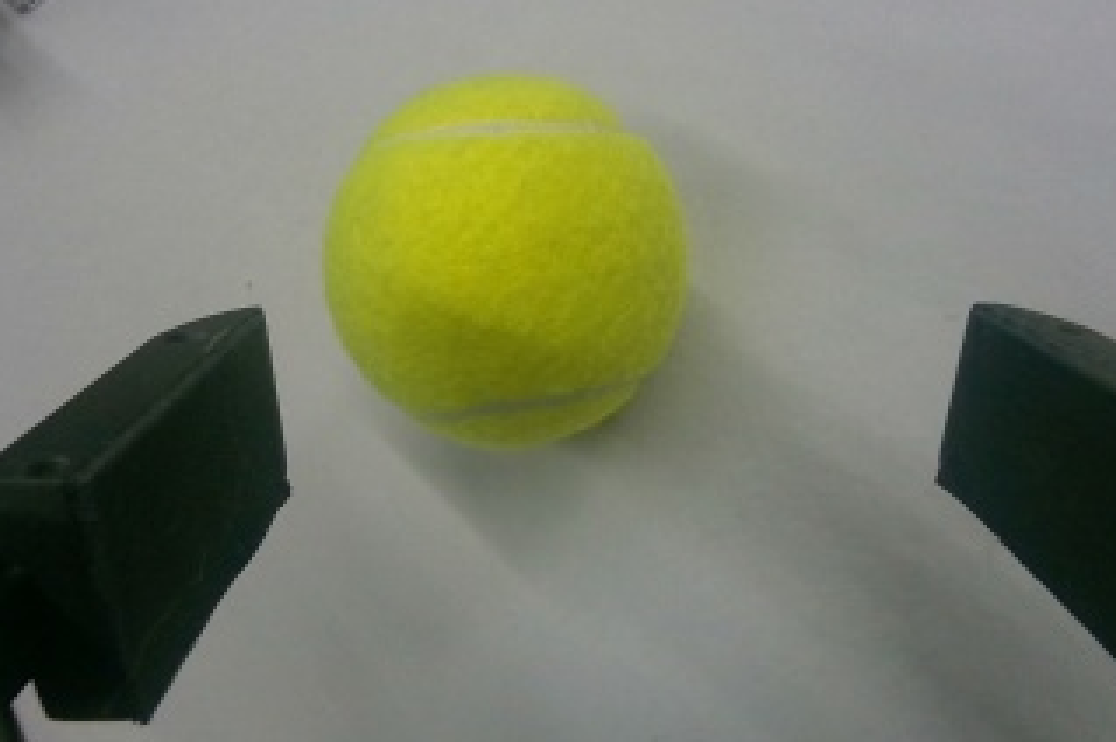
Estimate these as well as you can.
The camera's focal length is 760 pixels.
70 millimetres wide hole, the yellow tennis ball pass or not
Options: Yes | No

Yes

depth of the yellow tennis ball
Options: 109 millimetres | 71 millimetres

109 millimetres

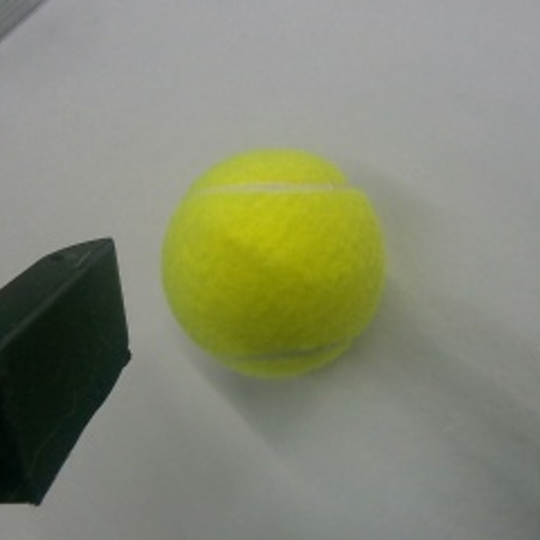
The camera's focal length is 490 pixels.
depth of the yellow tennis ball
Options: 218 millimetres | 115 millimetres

115 millimetres

